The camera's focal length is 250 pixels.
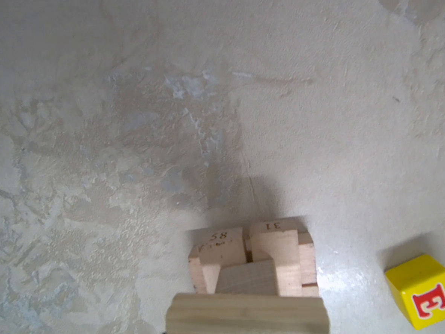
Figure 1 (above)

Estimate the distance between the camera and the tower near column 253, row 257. 13.2 cm
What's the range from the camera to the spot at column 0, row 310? 19.4 cm
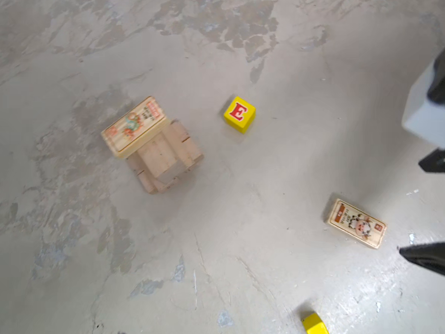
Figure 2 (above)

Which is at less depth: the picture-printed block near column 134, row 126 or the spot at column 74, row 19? the picture-printed block near column 134, row 126
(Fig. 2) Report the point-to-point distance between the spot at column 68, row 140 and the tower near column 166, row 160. 16.5 cm
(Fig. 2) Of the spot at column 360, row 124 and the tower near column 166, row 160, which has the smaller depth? the tower near column 166, row 160
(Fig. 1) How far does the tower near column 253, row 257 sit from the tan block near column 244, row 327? 4.7 cm
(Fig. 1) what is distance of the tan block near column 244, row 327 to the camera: 8.6 cm
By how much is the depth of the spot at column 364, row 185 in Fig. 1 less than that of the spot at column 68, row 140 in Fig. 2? 20.2 cm
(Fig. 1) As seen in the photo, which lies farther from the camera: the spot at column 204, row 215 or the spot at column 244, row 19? the spot at column 204, row 215
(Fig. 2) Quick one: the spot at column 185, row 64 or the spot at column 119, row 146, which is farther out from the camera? the spot at column 185, row 64
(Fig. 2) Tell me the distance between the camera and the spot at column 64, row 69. 37.1 cm
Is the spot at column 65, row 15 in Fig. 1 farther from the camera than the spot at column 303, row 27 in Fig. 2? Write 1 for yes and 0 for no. 0
